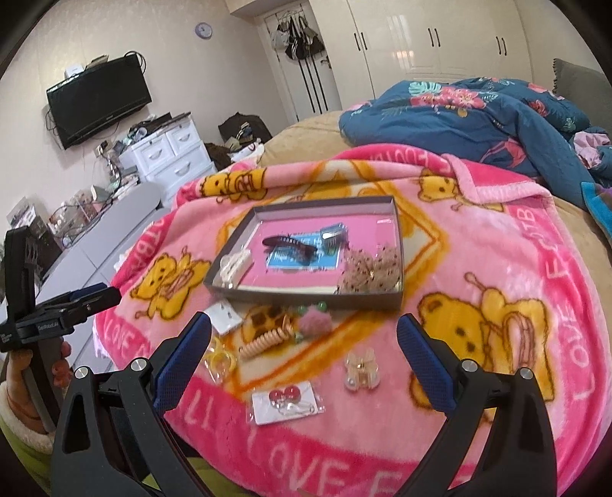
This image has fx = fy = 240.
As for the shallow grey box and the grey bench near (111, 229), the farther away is the grey bench.
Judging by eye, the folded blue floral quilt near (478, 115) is 39.0 cm from the camera.
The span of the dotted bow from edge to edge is 7.9 cm.
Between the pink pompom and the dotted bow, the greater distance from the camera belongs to the dotted bow.
